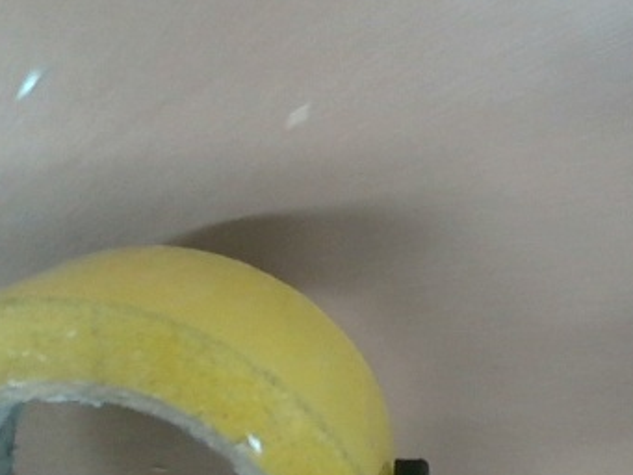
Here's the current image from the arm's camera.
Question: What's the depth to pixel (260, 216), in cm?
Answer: about 18.9 centimeters

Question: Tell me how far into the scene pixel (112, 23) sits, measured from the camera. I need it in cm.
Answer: about 18.3 centimeters

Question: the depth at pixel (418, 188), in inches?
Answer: about 7.2 inches

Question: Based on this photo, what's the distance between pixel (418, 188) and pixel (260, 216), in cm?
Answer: about 4.1 centimeters

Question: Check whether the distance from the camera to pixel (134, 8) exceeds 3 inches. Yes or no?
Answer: yes

